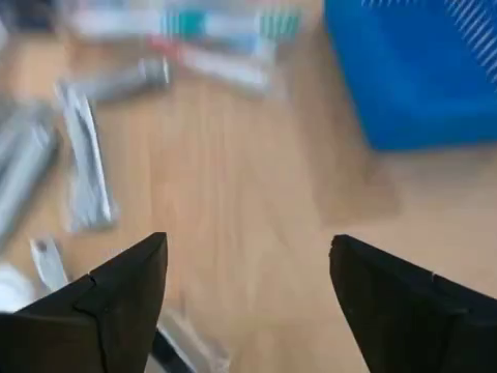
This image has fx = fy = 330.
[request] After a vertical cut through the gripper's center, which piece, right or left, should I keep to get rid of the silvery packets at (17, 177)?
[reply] Right.
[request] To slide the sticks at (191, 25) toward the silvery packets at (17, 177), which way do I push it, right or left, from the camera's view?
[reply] Left.
